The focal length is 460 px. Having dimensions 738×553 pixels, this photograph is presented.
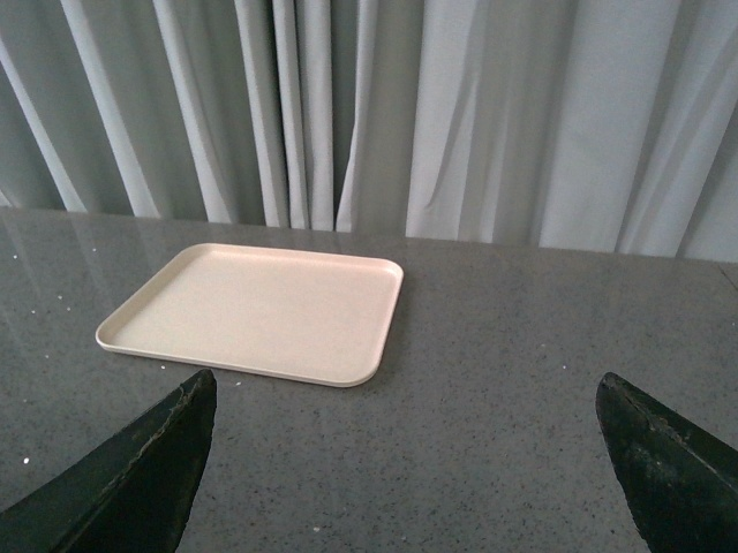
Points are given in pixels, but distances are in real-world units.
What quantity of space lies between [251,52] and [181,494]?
1.958ft

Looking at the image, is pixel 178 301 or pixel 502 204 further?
pixel 502 204

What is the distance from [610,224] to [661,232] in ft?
0.212

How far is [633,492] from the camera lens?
0.287 ft

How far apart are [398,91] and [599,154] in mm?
260

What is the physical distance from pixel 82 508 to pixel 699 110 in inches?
24.71

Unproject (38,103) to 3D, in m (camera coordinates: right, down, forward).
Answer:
(-0.493, -0.267, 0.678)

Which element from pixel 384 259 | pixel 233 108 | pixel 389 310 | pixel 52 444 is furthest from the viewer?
pixel 233 108

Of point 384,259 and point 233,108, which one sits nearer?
point 384,259

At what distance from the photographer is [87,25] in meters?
0.591

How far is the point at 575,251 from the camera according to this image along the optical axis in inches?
25.32

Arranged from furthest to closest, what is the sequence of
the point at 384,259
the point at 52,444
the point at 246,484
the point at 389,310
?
the point at 384,259
the point at 389,310
the point at 52,444
the point at 246,484

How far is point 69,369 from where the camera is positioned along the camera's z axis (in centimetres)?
45.4

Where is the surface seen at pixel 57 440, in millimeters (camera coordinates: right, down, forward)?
(-263, 134, 382)

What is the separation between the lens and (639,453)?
85mm

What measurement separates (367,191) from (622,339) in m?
0.382

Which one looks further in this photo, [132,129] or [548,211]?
[132,129]

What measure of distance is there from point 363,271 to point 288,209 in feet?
0.635

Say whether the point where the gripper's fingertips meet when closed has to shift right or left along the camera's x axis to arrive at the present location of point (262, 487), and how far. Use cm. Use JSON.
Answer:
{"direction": "left", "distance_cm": 8.8}

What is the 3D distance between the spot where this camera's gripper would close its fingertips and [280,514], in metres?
0.277

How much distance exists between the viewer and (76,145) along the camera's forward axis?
73.4 centimetres

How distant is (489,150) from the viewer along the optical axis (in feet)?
1.924

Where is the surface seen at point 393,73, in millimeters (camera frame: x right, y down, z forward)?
(31, -262, 572)

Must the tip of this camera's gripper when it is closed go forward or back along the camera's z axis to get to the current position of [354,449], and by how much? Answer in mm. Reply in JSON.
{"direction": "forward", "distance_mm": 271}

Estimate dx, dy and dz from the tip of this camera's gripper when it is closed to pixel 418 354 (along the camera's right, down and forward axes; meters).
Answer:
(0.041, 0.051, 0.366)

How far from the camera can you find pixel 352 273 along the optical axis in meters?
0.599

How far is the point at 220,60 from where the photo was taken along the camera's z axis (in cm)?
62.2
